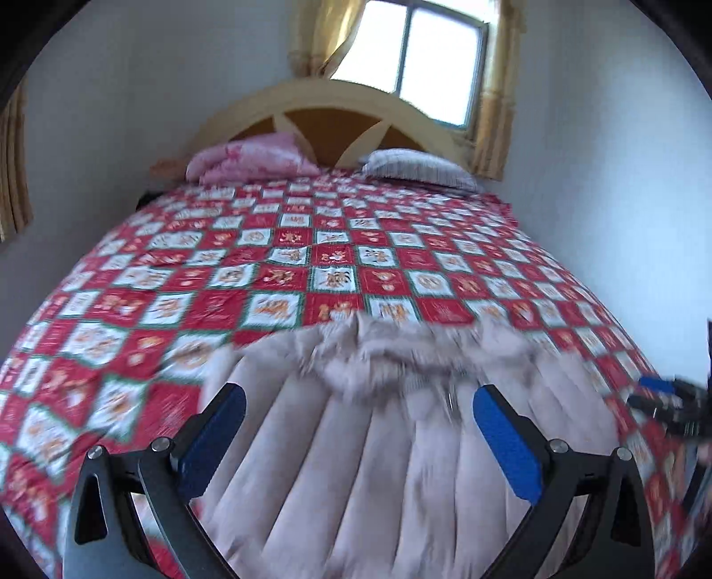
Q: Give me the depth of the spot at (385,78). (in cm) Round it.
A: Around 120 centimetres.
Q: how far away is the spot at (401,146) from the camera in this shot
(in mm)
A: That's 1367 millimetres.
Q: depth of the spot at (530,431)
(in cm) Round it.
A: The depth is 7 centimetres.
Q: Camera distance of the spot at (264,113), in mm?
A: Around 1162 millimetres.
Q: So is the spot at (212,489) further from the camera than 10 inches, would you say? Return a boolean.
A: false
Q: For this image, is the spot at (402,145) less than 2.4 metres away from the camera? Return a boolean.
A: true
